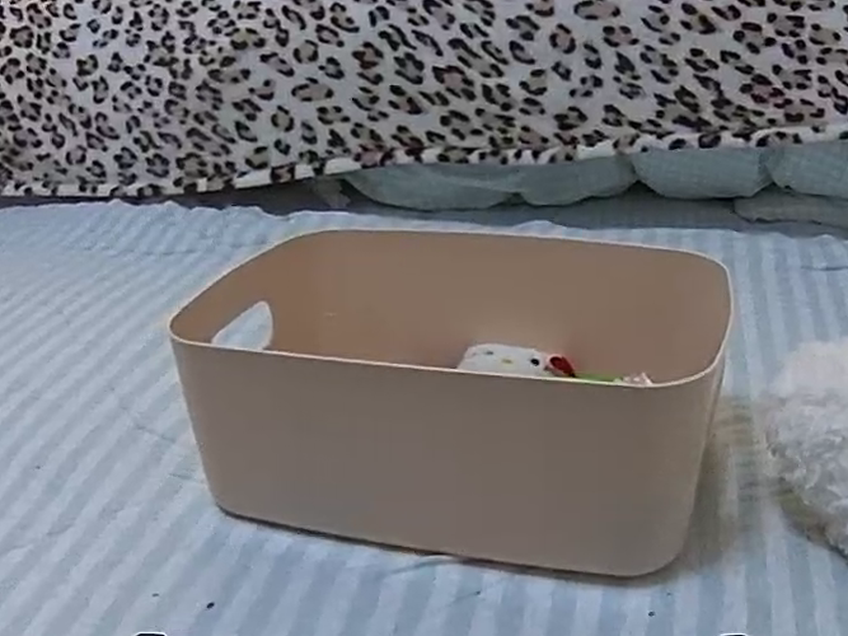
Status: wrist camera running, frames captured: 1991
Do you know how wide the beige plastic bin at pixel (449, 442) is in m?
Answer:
0.27 m
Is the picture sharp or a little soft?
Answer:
A little soft
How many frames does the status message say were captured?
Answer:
1991 frames
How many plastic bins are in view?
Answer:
There is one plastic bin.
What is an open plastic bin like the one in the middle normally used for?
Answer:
It is used for storing and carrying household items.
